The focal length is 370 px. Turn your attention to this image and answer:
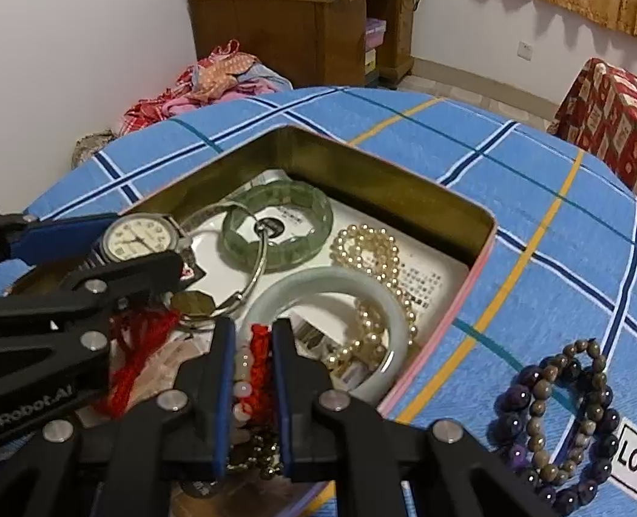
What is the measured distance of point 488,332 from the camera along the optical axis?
18.0cm

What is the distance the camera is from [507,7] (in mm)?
1455

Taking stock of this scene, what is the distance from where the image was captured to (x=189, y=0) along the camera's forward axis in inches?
41.89

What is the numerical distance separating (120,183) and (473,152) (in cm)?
27.8

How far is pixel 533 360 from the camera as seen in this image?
0.545ft

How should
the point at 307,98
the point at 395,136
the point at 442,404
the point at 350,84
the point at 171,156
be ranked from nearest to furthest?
the point at 442,404 < the point at 171,156 < the point at 395,136 < the point at 307,98 < the point at 350,84

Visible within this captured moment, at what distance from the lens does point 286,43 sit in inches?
41.63

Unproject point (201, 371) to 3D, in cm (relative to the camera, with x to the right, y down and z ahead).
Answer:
(-2.9, 3.0, 9.0)

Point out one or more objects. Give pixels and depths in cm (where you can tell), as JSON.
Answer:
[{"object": "red cord bracelet", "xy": [260, 354]}, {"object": "watch", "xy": [136, 236], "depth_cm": 14.7}, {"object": "tin", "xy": [381, 168], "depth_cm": 20.4}]

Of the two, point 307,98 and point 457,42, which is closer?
point 307,98

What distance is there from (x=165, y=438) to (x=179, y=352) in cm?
10.1

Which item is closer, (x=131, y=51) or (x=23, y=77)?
(x=23, y=77)

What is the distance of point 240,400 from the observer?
4.03 inches

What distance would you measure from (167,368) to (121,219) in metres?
0.072

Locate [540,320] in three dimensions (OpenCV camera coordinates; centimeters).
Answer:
(12.6, 3.6, 18.1)

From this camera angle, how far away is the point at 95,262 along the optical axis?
14.2cm

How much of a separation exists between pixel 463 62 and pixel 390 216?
210.1 cm

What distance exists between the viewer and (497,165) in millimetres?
270
